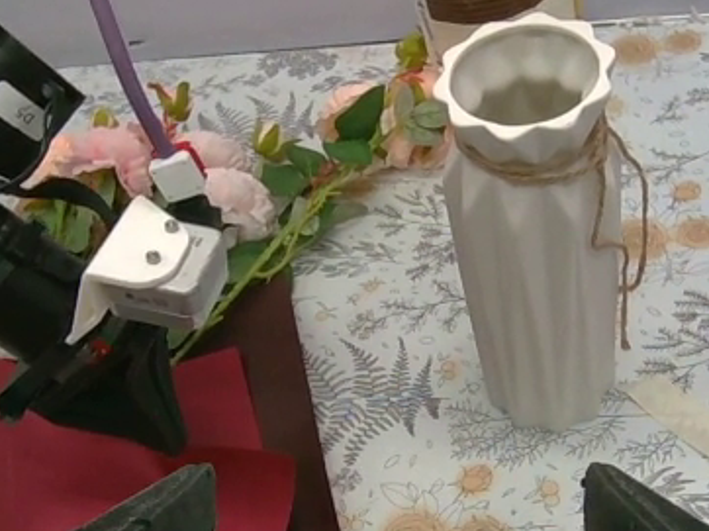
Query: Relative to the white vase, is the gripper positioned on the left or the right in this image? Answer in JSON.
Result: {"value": "left"}
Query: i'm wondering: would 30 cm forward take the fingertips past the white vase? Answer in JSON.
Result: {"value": true}
